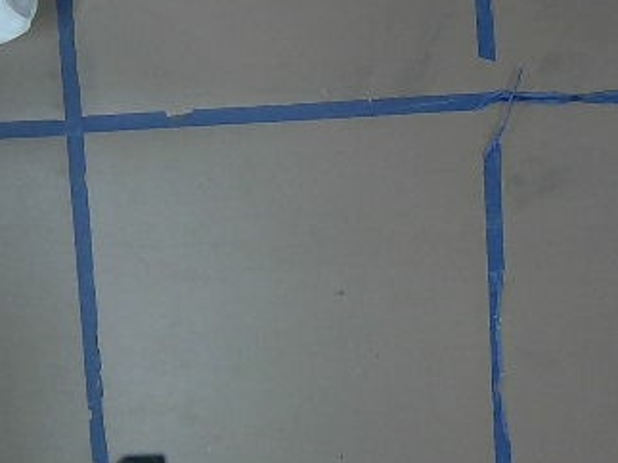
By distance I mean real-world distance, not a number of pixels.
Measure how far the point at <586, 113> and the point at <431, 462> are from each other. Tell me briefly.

I'd say 229 mm.

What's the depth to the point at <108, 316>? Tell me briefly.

548 mm, roughly.

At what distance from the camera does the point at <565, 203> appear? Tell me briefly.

It's roughly 515 mm from the lens.

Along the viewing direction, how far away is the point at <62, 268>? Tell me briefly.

Roughly 545 mm from the viewpoint.

